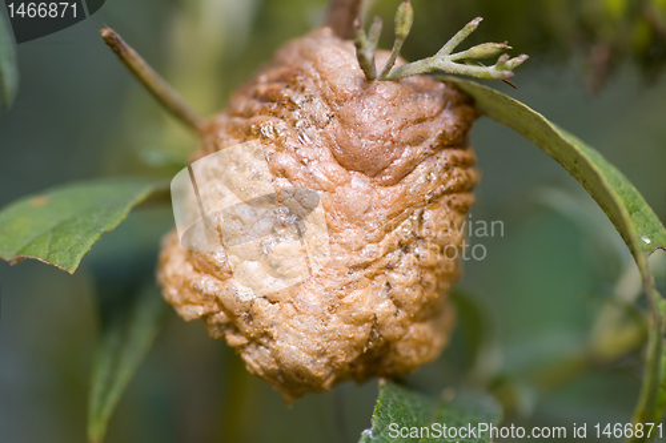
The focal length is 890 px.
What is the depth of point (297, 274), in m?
0.070
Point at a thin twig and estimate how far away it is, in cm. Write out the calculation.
Pixel: (152, 80)
Edge pixels: (101, 29), (200, 132)
Size in pixels = √((200 - 101)² + (132 - 29)²) = 143 px
True size ≈ 1.3 cm
Depth = focal length · true size / size in pixels = 890 · 1.3 / 143 = 8.1 cm
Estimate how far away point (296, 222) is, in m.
0.070
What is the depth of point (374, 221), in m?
0.070
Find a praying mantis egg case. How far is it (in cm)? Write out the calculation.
Pixel: (356, 217)
Edge pixels: (292, 398), (380, 52)
Size in pixels = √((380 - 292)² + (398 - 52)²) = 357 px
True size ≈ 2.9 cm
Depth = focal length · true size / size in pixels = 890 · 2.9 / 357 = 7.2 cm
